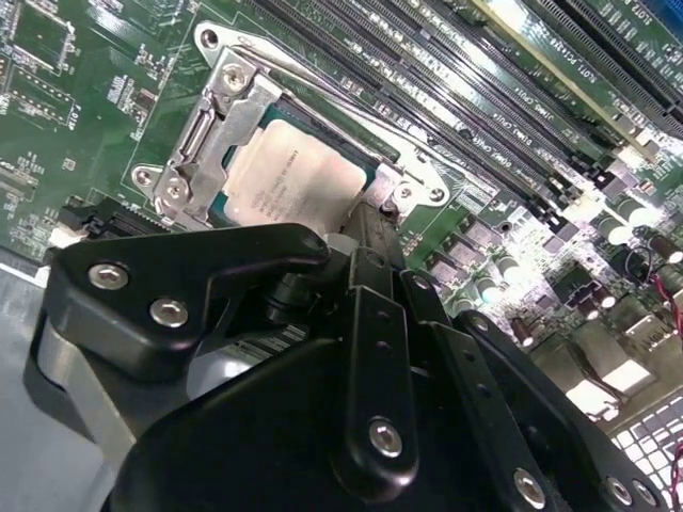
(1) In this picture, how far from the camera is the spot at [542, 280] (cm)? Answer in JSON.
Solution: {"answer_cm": 18.2}
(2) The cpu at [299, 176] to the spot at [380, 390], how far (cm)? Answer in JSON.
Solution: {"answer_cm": 9.4}
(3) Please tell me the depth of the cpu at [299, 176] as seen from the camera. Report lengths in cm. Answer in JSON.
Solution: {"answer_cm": 14.8}
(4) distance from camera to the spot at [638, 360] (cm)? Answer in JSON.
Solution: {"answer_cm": 17.1}
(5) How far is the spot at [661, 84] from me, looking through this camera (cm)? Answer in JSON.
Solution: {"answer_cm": 13.3}
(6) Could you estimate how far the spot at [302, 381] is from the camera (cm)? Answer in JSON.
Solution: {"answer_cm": 7.5}
